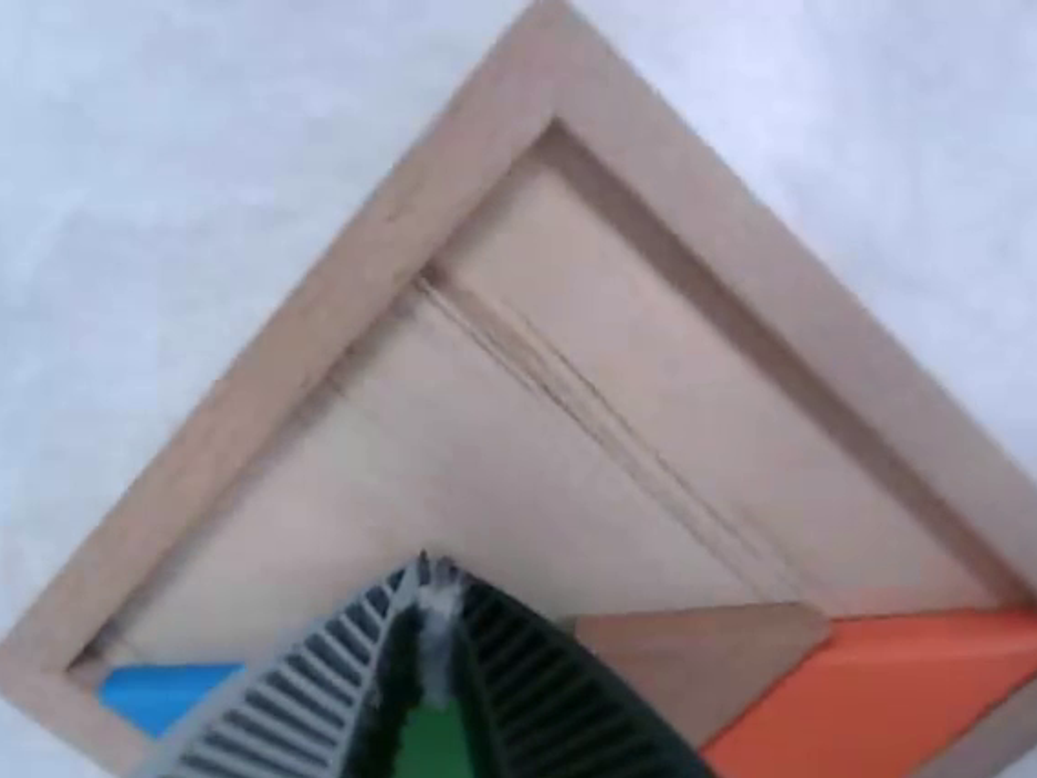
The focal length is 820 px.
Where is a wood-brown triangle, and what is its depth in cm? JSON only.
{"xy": [696, 656], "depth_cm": 12.1}
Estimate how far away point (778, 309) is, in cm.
10.9
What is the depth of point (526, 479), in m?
0.12
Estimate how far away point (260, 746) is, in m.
0.09
